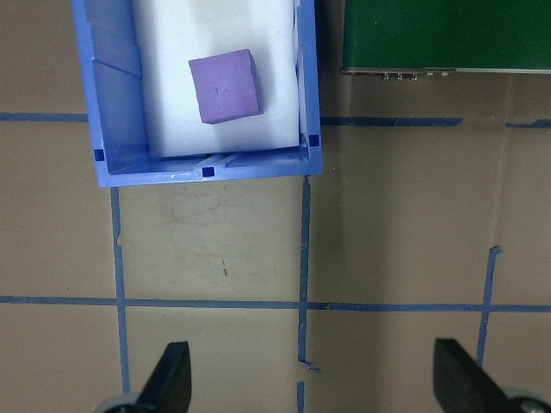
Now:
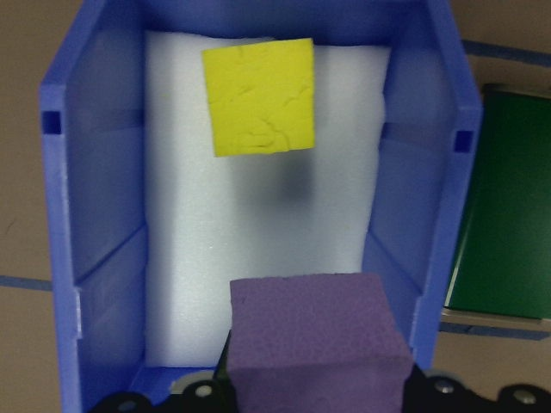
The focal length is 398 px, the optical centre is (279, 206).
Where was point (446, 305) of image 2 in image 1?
[353, 65]
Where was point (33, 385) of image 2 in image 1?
[74, 202]
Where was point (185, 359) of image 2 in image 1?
[177, 148]
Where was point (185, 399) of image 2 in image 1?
on the gripper
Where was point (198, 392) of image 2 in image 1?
on the gripper
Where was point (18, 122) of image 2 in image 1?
out of view
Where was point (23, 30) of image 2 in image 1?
out of view
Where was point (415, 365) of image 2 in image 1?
on the gripper
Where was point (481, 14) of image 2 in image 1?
out of view
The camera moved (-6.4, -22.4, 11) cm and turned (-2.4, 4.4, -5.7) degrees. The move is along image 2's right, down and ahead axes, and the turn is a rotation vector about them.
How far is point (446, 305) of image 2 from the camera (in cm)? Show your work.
Same point in image 1: (353, 65)
Lens distortion: small
Corrected for the turn = (353, 65) rotated by (2.4, -4.4, 5.7) degrees = (337, 55)
Parallax in y = 55 - 305 = -250 px
Pixels from centre = 55 - 206 = -151 px
Depth = (focal length * move down - pixels from centre * move ahead) / parallax = (398 * (-22.4) - (-151) * 11) / (-250) = (-8915.2 - (-1661)) / (-250) = -7254.2 / (-250) = 29.0 cm
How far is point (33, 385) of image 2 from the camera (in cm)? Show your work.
Same point in image 1: (74, 202)
Lens distortion: small
Corrected for the turn = (74, 202) rotated by (2.4, -4.4, 5.7) degrees = (35, 162)
Parallax in y = 162 - 385 = -223 px
Pixels from centre = 162 - 206 = -44 px
Depth = (focal length * move down - pixels from centre * move ahead) / parallax = (398 * (-22.4) - (-44) * 11) / (-223) = (-8915.2 - (-484)) / (-223) = -8431.2 / (-223) = 37.8 cm
